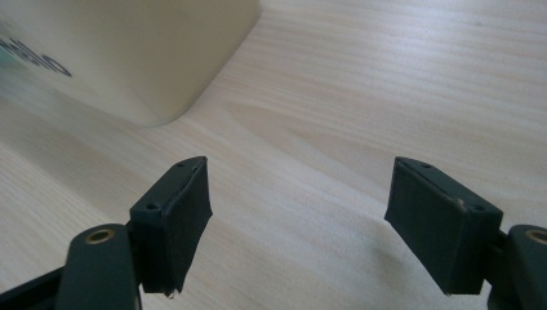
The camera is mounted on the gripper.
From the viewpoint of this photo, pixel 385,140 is 14.6 cm away.
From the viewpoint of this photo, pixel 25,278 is 14.6 cm away.
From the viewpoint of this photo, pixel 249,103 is 17.6 cm away.
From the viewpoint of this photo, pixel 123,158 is 17.4 cm away.
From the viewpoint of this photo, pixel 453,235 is 6.9 cm away.
